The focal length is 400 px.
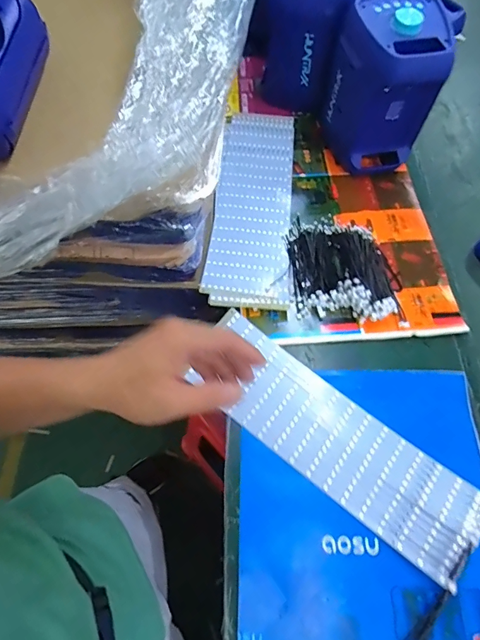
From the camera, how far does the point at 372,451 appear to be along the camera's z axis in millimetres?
561

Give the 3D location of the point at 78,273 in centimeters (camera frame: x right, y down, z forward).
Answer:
(-26.9, -7.7, 66.2)

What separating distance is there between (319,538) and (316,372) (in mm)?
230

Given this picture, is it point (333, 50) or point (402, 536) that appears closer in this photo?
point (402, 536)

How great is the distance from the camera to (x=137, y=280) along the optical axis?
0.690 m

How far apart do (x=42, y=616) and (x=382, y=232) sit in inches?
27.81

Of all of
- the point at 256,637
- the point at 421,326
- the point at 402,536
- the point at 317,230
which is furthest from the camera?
the point at 317,230

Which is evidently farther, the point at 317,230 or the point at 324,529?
the point at 317,230

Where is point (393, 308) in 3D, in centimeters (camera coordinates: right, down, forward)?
(24.2, -1.7, 63.1)

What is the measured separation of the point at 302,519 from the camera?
53.1 cm

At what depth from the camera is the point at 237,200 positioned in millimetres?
758

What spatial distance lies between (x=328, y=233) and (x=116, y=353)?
515mm

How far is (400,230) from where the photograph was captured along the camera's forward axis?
2.399 ft

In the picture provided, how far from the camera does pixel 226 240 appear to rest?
71.9cm

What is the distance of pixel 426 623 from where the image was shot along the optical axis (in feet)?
1.559

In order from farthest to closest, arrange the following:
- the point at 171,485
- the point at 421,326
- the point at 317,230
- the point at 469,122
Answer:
the point at 171,485 > the point at 469,122 > the point at 317,230 > the point at 421,326

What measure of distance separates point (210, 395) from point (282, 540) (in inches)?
13.00

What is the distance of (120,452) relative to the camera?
1.182m

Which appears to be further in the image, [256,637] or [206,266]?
[206,266]

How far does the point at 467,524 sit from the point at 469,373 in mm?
214

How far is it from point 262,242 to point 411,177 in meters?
0.345

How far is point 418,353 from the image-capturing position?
62.6 centimetres

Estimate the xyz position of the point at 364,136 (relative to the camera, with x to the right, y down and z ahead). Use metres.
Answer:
(0.226, -0.336, 0.727)
